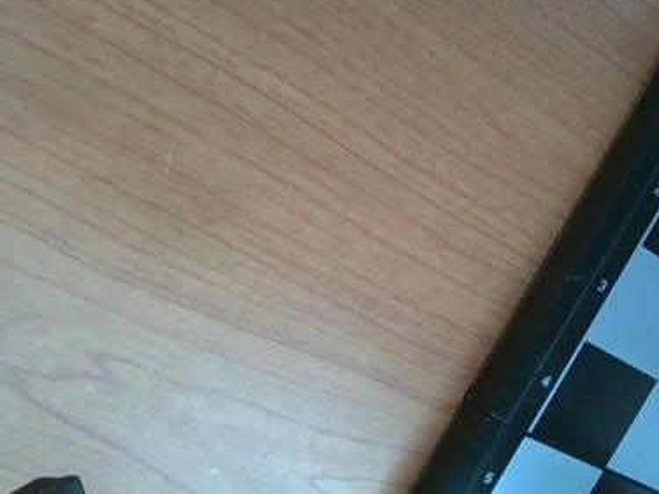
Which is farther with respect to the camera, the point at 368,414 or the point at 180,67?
the point at 368,414

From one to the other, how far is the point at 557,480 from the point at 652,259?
2.88 inches

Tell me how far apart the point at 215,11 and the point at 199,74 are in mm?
15

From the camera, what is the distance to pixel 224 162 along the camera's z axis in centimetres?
17.7

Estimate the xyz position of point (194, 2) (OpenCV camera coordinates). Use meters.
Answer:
(-0.031, -0.057, 0.167)

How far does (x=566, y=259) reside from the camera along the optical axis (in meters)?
0.193

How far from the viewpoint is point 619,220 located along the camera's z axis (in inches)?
7.38

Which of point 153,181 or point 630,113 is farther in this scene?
point 630,113

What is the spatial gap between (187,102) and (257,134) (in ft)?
0.060

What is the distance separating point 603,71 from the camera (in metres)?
0.193

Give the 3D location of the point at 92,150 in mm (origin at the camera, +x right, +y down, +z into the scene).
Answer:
(-56, -23, 169)

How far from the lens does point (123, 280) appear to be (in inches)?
6.99

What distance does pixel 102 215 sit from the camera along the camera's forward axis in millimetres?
173

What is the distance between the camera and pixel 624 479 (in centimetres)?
20.7

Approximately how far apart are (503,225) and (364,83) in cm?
5.8

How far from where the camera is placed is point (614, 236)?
18.8 centimetres

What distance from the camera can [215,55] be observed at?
0.171 meters

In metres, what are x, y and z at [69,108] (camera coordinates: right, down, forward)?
(-0.060, -0.032, 0.167)

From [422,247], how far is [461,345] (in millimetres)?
34

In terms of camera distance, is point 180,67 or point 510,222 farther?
point 510,222

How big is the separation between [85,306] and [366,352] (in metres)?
0.075
